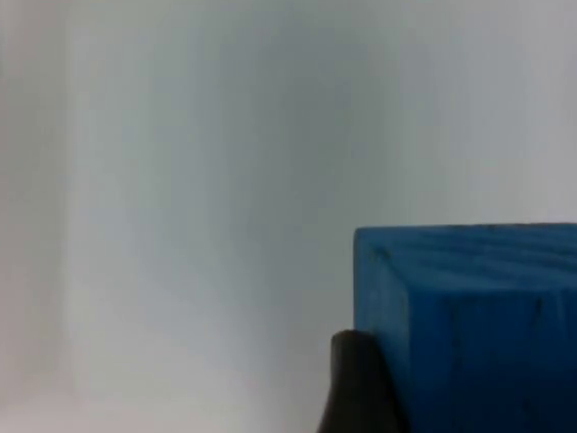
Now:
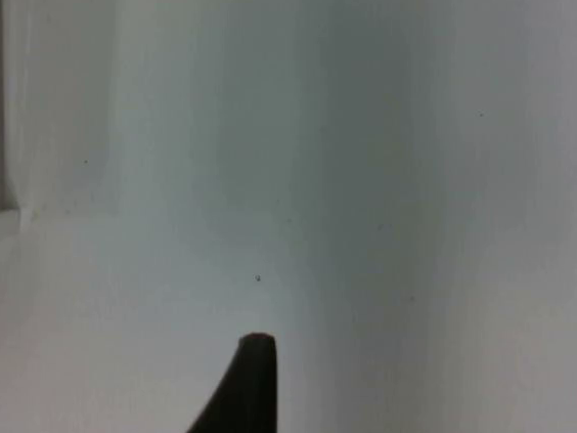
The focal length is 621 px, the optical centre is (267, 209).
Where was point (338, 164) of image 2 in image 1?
[304, 333]
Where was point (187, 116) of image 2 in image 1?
[150, 292]
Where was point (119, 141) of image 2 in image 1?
[80, 322]
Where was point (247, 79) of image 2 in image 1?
[208, 252]
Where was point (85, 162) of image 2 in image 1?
[45, 346]
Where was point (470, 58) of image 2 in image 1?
[425, 224]
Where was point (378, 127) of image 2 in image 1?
[341, 294]
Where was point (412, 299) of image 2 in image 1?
out of view
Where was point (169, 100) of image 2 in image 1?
[130, 278]
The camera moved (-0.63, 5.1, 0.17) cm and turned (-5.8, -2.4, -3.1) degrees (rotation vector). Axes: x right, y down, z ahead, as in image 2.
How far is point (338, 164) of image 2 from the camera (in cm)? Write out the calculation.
Same point in image 1: (304, 333)
Lens distortion: small
Corrected for the turn = (304, 333) rotated by (5.8, 2.4, 3.1) degrees = (324, 272)
Shift in y = 272 - 164 = 108 px
Pixels from centre = 272 - 209 = 63 px
Depth = (focal length × move down - pixels from centre × move ahead) / shift = (621 × 5.1 - 63 × 0.17) / 108 = (3167.1 - 10.71) / 108 = 3156.39 / 108 = 29.2 cm
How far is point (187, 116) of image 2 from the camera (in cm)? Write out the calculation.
Same point in image 1: (150, 292)
Lens distortion: small
Corrected for the turn = (150, 292) rotated by (5.8, 2.4, 3.1) degrees = (175, 223)
Shift in y = 223 - 116 = 107 px
Pixels from centre = 223 - 209 = 14 px
Depth = (focal length × move down - pixels from centre × move ahead) / shift = (621 × 5.1 - 14 × 0.17) / 107 = (3167.1 - 2.38) / 107 = 3164.72 / 107 = 29.6 cm
